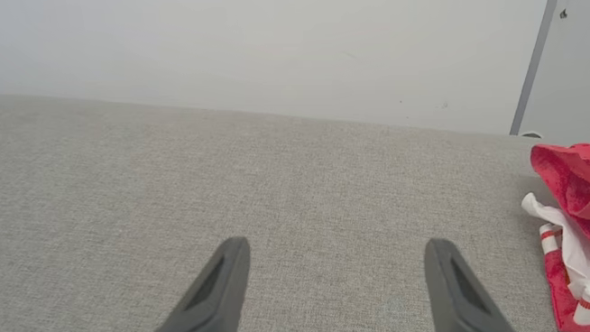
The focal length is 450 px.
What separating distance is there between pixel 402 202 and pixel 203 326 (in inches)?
9.79

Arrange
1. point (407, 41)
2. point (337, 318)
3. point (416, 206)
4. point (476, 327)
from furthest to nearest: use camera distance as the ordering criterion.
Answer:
point (407, 41) → point (416, 206) → point (337, 318) → point (476, 327)

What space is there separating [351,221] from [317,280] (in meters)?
0.056

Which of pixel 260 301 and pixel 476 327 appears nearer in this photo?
pixel 476 327

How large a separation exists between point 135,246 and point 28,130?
21.3 centimetres

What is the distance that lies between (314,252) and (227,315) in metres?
0.184

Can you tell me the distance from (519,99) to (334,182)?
41.3cm

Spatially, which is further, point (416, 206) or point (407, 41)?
point (407, 41)

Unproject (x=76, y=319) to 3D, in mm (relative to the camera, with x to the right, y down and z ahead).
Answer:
(-111, 78, 234)

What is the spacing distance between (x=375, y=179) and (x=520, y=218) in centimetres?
10.6

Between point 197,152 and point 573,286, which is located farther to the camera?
point 197,152

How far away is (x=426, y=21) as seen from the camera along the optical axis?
1.910 feet

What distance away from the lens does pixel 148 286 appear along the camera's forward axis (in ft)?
0.821

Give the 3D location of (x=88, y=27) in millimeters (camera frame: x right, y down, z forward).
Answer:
(-292, -197, 660)

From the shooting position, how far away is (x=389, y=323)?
229mm

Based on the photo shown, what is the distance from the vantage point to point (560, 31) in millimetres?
639

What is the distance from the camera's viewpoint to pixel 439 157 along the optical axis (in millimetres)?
376

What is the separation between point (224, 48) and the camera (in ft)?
2.119

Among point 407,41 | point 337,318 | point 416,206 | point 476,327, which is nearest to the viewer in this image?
point 476,327

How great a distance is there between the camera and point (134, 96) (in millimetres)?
701

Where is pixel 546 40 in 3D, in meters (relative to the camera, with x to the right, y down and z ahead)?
(0.379, -0.190, 0.647)

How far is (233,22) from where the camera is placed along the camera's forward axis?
2.052ft

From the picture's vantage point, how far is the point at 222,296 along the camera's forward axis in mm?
90
